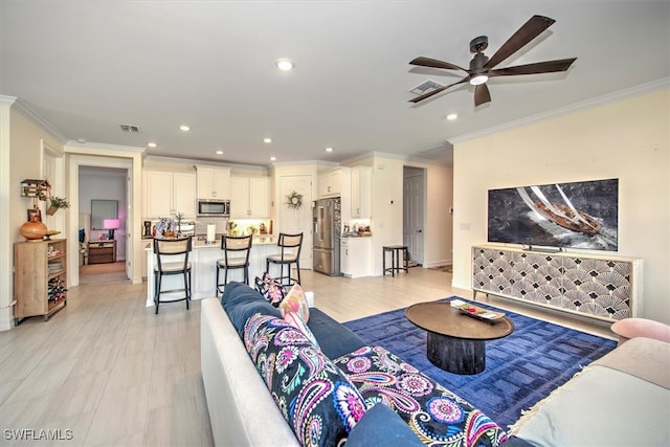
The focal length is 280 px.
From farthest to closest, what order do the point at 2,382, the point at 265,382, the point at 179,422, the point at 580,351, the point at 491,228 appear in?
the point at 491,228, the point at 580,351, the point at 2,382, the point at 179,422, the point at 265,382

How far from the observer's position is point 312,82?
3.01 meters

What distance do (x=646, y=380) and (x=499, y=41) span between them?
2546 millimetres

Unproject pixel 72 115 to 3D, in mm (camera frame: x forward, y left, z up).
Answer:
(3936, 3678, 1512)

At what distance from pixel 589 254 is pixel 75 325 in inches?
251

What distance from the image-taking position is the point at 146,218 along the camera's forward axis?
6.21 meters

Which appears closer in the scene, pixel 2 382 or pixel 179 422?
pixel 179 422

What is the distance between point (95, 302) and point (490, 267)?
613cm

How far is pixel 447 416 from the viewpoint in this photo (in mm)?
1224

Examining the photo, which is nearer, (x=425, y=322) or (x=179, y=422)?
(x=179, y=422)

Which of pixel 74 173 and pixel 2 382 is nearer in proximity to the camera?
pixel 2 382

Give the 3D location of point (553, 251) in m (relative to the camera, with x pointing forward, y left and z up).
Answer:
(3.78, -2.94, -0.38)

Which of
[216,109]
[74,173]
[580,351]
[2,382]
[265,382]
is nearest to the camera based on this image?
[265,382]

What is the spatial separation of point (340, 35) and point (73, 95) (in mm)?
3314

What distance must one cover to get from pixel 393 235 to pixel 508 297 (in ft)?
10.1

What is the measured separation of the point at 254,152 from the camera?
621cm

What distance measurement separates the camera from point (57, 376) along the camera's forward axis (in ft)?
7.70

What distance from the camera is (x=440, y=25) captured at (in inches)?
85.6

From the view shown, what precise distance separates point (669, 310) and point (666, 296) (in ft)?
0.48

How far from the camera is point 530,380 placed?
7.50ft

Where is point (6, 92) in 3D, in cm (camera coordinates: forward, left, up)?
(317, 370, 148)

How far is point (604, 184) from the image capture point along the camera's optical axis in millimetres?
3412

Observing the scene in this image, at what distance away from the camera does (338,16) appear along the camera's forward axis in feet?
6.73
